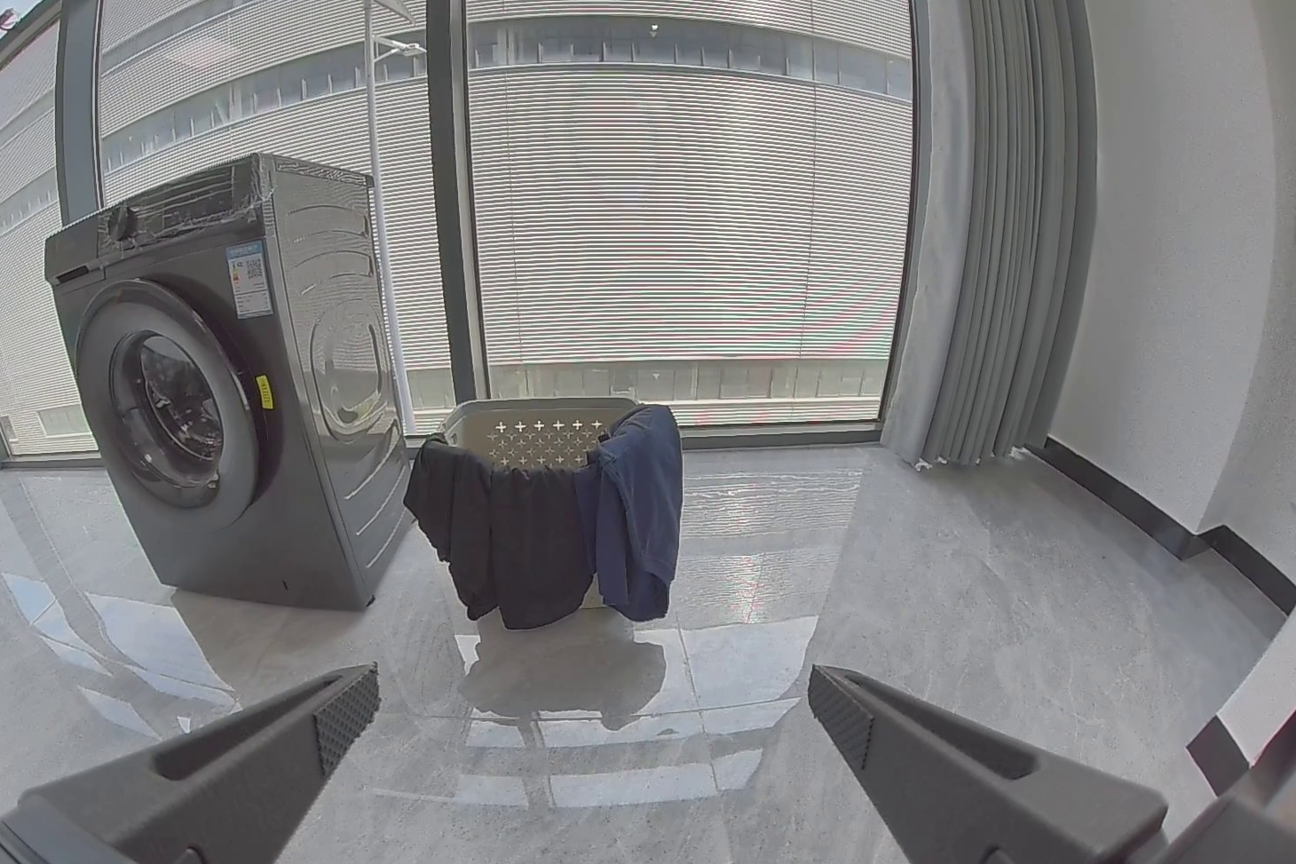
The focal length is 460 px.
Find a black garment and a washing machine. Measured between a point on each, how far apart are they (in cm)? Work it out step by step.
Black garment: pixel (506, 527), depth ≈ 73.2 cm
Washing machine: pixel (222, 305), depth ≈ 58.4 cm
Offset in the image plane ≈ 55.4 cm
Depth offset = 73.2 - 58.4 = 14.8 cm
Straight-line distance = √(offset in the image plane² + depth offset²) = √(55.4² + 14.8²) = 57.3 cm
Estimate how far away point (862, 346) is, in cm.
147.7
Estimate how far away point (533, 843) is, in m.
0.477
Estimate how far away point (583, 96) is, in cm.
113.6
